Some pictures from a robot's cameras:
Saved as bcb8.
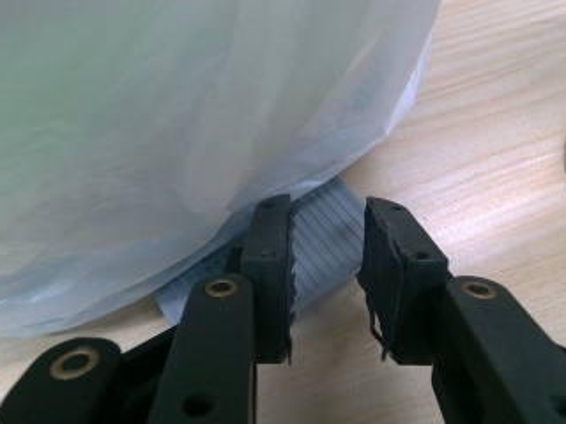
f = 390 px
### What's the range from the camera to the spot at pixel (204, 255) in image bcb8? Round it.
11 centimetres

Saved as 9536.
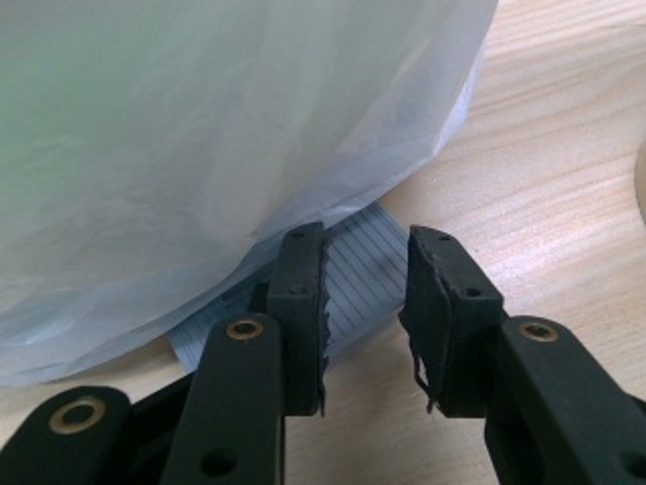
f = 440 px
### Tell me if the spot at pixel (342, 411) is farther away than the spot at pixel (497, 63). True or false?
false

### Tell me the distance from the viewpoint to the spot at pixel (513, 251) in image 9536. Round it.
13 centimetres

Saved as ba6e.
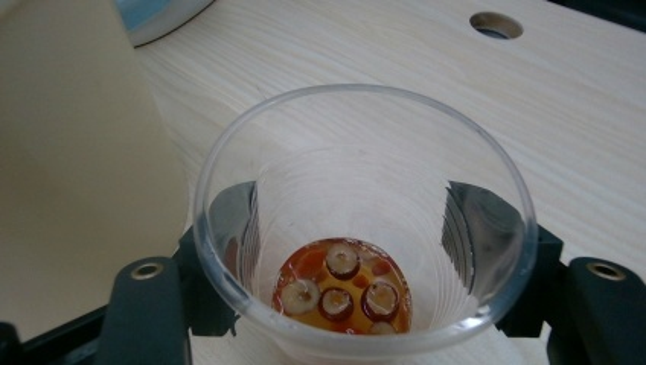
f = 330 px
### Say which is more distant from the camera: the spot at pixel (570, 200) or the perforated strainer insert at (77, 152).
the spot at pixel (570, 200)

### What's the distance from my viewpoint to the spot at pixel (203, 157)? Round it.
21 centimetres

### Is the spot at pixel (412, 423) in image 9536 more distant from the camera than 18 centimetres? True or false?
false

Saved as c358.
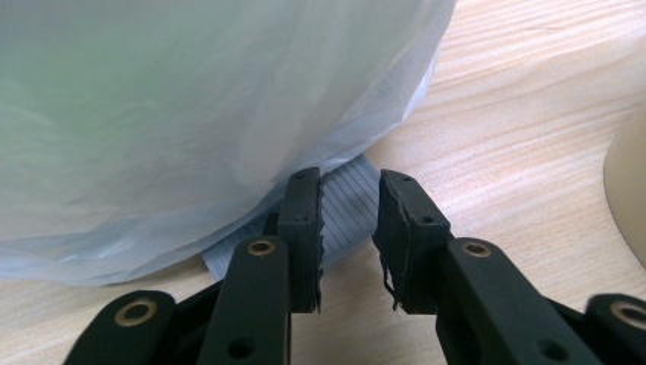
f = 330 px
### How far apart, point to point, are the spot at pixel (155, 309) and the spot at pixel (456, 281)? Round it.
5 centimetres

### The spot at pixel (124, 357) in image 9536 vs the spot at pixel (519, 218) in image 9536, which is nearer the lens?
the spot at pixel (124, 357) in image 9536

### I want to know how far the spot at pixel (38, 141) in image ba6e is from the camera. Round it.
9 centimetres

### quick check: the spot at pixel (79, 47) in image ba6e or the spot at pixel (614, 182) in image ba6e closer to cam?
the spot at pixel (79, 47) in image ba6e

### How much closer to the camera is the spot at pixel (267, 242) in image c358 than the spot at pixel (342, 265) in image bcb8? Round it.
4 centimetres

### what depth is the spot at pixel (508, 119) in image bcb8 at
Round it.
15 centimetres

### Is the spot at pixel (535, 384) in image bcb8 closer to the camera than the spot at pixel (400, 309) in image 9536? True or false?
true

